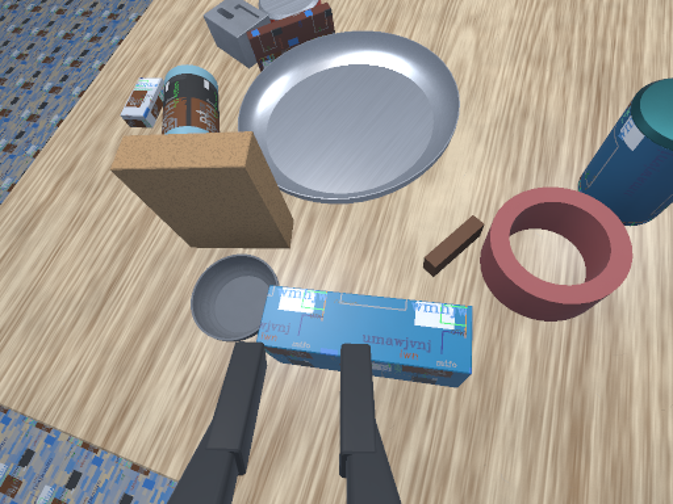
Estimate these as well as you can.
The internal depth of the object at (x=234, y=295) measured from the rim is 0.024 meters.
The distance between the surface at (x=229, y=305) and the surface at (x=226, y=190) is 0.122 meters.
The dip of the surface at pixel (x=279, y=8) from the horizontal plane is 1 degree.
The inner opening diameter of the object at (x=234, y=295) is 0.079 meters.
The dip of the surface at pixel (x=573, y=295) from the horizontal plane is 1 degree.
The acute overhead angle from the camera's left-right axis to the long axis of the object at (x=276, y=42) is 20 degrees.
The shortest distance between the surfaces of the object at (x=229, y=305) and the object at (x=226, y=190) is 0.020 meters.
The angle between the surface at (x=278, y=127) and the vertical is 90 degrees.
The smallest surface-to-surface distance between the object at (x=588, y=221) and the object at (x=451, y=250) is 0.006 meters.
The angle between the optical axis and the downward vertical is 27 degrees.
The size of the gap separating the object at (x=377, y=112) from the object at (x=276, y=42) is 0.017 meters.
